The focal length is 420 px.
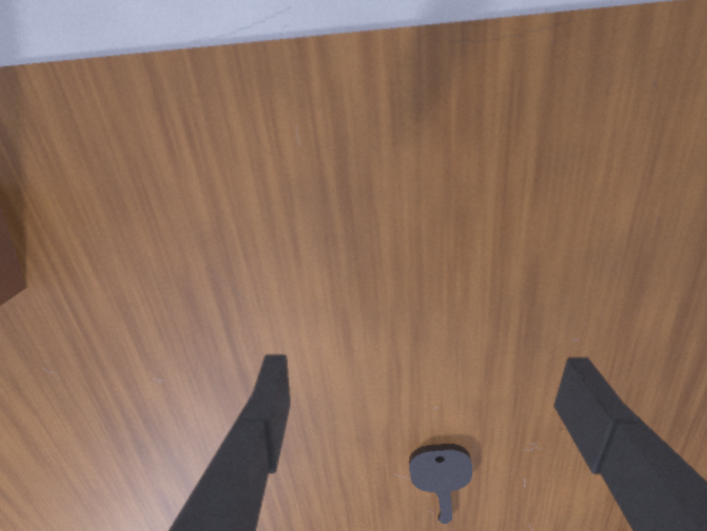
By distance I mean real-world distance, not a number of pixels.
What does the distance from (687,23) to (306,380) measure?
150mm

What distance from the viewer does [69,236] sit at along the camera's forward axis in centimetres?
13.4

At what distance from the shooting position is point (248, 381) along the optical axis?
0.16 metres

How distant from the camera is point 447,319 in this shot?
0.14 metres

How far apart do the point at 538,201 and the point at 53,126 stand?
13.6 centimetres

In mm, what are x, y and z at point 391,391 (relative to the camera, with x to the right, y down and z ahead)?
(14, 47, 156)

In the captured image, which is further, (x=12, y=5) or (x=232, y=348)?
(x=232, y=348)

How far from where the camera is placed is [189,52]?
0.356 ft

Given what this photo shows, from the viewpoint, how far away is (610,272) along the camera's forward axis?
12.9 cm

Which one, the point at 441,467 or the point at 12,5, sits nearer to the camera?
the point at 12,5

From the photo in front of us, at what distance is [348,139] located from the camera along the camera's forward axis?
0.380 ft

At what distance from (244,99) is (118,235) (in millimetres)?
59

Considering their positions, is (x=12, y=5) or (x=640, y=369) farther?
(x=640, y=369)

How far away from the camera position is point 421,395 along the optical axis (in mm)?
156

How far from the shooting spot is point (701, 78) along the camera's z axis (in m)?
0.10

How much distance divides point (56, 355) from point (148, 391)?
34 mm

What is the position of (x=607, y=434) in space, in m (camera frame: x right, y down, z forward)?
(0.056, 0.038, 0.090)
